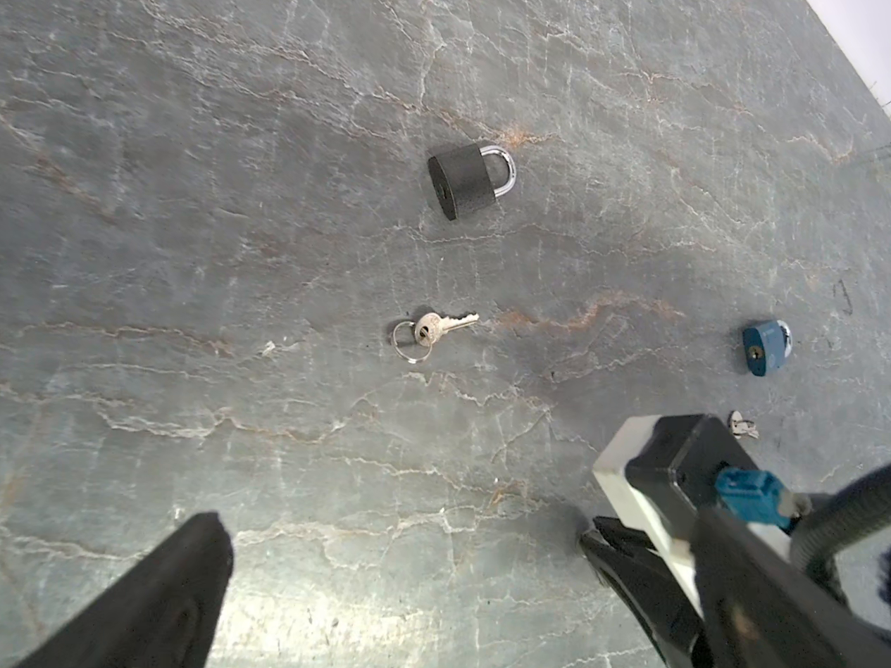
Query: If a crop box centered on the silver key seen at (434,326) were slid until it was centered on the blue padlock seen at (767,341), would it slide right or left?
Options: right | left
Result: right
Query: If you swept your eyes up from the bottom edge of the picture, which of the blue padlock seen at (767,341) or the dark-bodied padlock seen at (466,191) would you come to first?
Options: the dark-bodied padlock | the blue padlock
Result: the blue padlock
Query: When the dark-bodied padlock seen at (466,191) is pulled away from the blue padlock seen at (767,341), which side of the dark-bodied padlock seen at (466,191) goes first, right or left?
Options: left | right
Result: left
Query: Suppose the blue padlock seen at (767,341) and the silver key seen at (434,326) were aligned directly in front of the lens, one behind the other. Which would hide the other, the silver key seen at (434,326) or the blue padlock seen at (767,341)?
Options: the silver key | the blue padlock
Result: the silver key
